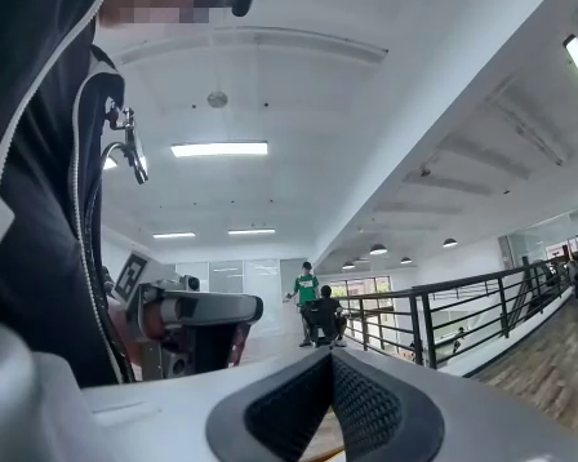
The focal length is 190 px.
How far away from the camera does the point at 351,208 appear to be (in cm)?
289.7

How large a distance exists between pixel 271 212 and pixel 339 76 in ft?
14.02

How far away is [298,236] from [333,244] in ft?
7.42

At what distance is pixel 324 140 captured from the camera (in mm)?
3281

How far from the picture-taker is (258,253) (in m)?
6.23

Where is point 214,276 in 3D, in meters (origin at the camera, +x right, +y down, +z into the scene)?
(-2.367, 1.393, 6.054)

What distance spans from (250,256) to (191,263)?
2.01 meters

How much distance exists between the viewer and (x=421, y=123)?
126.1cm

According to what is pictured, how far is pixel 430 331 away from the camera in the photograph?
4.420ft

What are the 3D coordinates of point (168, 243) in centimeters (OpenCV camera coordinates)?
(-414.0, 34.5, 642.3)

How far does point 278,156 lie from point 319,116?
119.2 cm

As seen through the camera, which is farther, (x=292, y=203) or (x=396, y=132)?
(x=292, y=203)

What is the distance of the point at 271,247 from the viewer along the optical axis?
20.604 feet

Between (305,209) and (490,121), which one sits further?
(305,209)

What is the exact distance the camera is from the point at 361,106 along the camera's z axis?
2.43m

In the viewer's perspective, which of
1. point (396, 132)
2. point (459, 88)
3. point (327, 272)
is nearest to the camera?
point (459, 88)

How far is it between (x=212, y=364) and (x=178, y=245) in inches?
283.19

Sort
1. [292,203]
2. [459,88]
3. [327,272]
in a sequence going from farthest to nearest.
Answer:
1. [327,272]
2. [292,203]
3. [459,88]

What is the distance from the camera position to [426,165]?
2.77m

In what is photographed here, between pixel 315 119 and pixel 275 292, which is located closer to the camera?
pixel 315 119

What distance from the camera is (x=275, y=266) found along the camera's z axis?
611.2 cm

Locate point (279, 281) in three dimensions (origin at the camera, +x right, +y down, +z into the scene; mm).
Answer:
(-327, 1559, 5939)

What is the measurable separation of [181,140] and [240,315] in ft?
12.96
